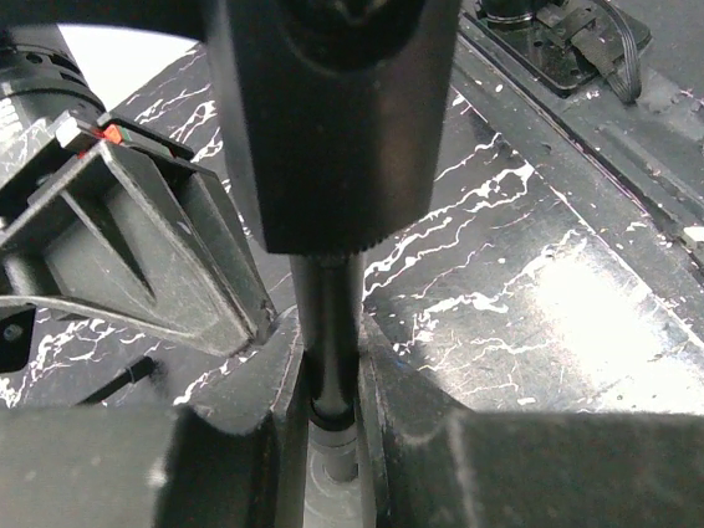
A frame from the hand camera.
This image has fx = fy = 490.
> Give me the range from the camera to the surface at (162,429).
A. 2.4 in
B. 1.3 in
B. 1.3 in
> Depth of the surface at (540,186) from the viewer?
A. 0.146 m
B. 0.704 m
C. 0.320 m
C. 0.320 m
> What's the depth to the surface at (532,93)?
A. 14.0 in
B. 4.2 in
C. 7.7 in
A. 14.0 in
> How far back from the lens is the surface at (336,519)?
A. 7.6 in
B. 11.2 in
B. 11.2 in
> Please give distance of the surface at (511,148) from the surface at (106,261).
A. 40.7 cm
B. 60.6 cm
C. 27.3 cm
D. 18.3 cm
C. 27.3 cm
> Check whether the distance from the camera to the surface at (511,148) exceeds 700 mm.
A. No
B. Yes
A. No
